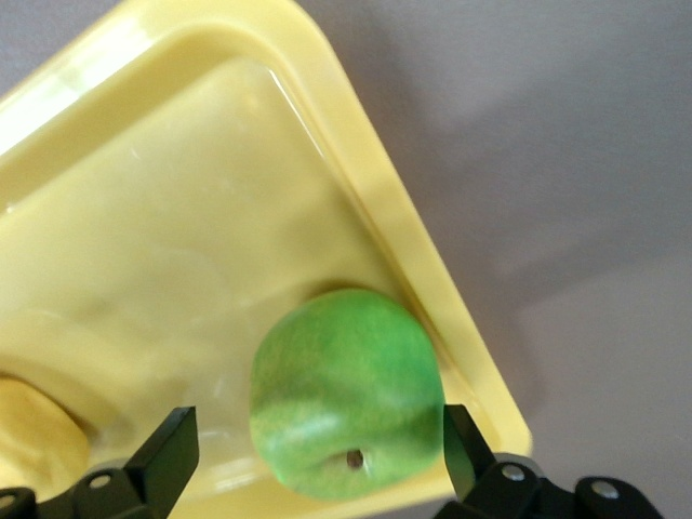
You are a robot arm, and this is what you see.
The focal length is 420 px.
* **more distant of point <496, 250> / point <427, 293>:** Point <496, 250>.
* **range to the apple seen at <346, 406>:** 142 millimeters.
* **point <414, 302> or point <90, 415> nearer camera:** Point <414, 302>.
* **depth of point <426, 293>:** 159 millimeters.
* **camera-to-point <444, 440> distance:** 145 millimeters.
* **point <414, 302> ↔ the apple seen at <346, 406> distance:** 50 millimeters.
